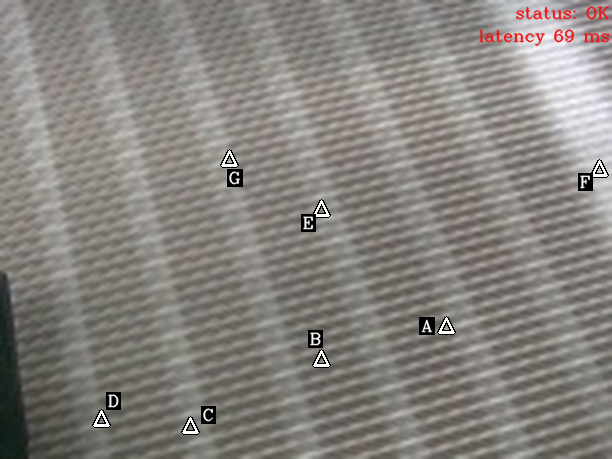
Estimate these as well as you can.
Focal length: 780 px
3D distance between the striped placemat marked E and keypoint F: 52 mm
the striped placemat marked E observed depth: 140 mm
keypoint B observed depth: 128 mm
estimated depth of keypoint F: 142 mm
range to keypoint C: 123 mm
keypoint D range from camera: 124 mm
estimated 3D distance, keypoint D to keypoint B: 37 mm
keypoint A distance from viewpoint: 129 mm
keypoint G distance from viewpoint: 146 mm
